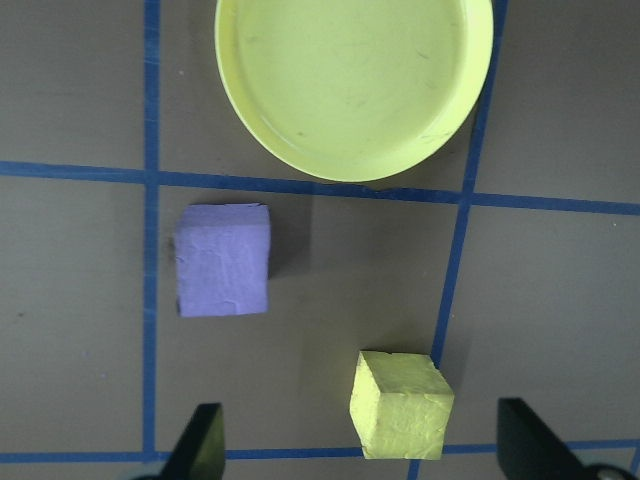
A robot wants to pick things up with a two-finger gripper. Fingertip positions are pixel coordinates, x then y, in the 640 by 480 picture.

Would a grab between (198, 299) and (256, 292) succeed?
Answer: No

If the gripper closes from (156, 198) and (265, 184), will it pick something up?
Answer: No

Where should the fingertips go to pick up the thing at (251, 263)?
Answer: [[166, 256], [282, 256]]

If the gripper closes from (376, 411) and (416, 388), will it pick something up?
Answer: No

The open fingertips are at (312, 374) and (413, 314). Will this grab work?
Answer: No

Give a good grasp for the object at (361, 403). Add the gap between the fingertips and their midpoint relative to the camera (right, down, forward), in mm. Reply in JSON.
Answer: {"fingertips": [[349, 429], [446, 374]], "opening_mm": 90, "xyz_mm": [59, 132, 373]}

